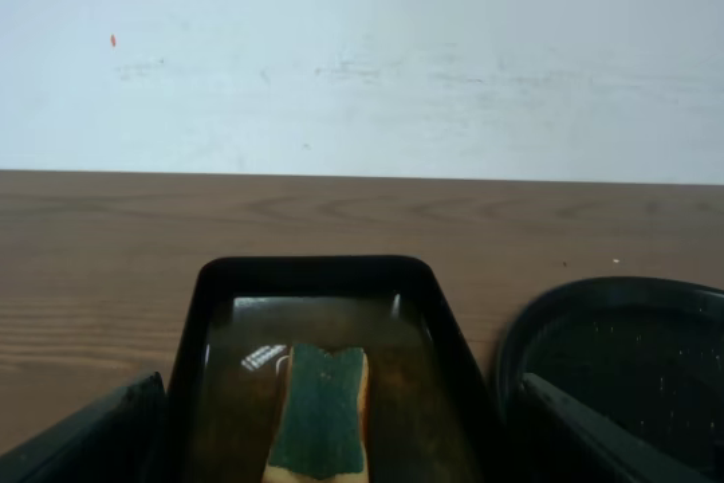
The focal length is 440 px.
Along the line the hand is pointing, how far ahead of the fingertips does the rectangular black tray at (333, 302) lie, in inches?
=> ~9 inches
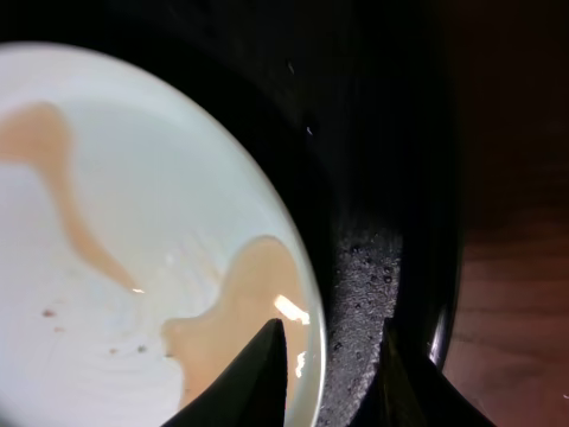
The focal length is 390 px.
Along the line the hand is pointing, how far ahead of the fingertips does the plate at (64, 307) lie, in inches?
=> ~2 inches
